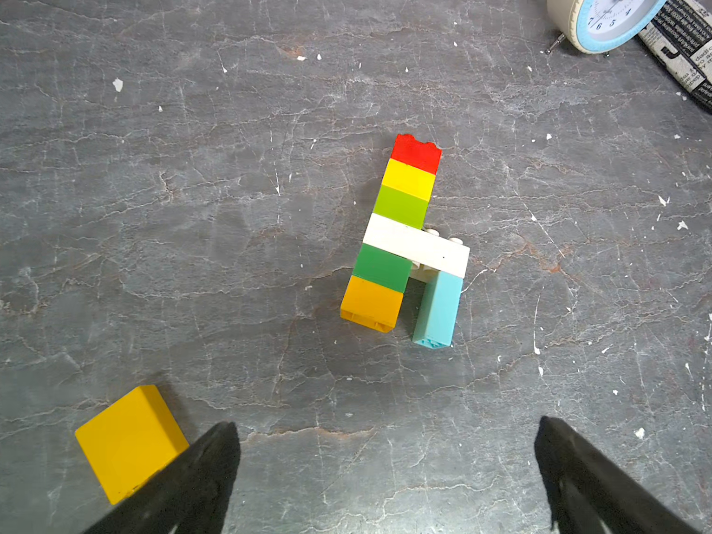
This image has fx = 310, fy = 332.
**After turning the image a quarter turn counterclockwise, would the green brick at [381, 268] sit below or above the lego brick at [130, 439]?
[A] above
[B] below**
A

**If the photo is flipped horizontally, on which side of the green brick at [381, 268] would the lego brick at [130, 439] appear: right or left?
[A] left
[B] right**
B

